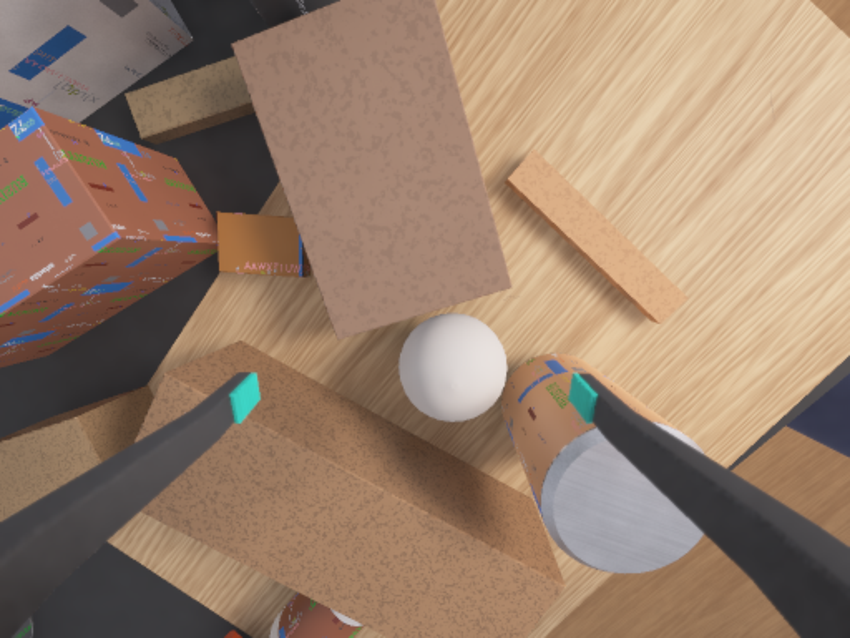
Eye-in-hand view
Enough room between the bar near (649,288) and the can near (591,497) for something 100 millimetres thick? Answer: No.
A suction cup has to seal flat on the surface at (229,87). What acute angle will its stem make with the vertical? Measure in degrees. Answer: Roughly 0 degrees.
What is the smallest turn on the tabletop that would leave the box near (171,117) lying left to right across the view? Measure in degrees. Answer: Roughly 15 degrees.
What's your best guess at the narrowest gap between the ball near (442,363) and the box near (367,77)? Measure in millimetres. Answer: Roughly 5 millimetres.
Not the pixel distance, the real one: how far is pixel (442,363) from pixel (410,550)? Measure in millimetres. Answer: Roughly 109 millimetres.
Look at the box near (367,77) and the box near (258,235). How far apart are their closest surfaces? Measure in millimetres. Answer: Roughly 4 millimetres.
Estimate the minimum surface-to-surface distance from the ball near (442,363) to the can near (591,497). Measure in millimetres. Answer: Roughly 12 millimetres.
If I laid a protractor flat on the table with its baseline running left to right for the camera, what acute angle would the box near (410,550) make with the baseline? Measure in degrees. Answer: Roughly 29 degrees.
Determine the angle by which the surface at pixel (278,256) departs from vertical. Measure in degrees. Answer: Roughly 90 degrees.
